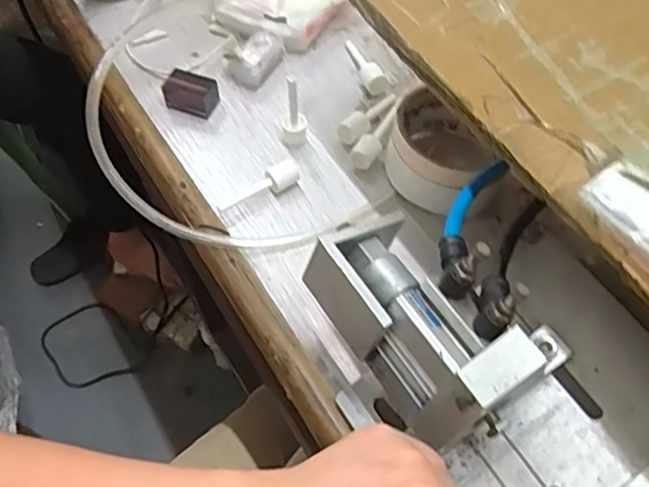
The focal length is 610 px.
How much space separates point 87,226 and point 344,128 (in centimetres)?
87.8

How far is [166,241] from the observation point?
3.490ft

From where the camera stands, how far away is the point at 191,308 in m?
1.130

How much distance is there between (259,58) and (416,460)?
1.187 feet

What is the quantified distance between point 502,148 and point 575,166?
35 millimetres

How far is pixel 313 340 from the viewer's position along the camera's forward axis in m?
0.394

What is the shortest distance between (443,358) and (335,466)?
7.5 centimetres

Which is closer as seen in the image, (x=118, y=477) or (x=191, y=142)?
(x=118, y=477)

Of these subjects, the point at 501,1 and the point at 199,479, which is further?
the point at 501,1

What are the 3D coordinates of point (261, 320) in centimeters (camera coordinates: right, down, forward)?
(-4.1, 4.9, 39.0)

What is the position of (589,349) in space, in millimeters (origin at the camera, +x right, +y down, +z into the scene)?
(144, 58, 330)

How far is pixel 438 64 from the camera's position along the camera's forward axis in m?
0.332

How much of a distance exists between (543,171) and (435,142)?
190 millimetres

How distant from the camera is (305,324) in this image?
0.401 metres

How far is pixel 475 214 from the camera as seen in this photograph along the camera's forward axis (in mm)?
445

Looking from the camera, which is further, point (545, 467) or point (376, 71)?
point (376, 71)

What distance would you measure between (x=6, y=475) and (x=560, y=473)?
10.35 inches

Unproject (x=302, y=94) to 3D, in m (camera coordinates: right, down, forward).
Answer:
(-0.019, -0.124, 0.508)

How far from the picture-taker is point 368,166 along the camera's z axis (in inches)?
18.13

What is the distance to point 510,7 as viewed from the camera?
355 mm

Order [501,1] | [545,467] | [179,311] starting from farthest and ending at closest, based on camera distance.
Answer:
[179,311] → [501,1] → [545,467]

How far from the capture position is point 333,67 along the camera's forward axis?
0.526m

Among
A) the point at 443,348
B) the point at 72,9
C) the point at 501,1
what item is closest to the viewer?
the point at 443,348
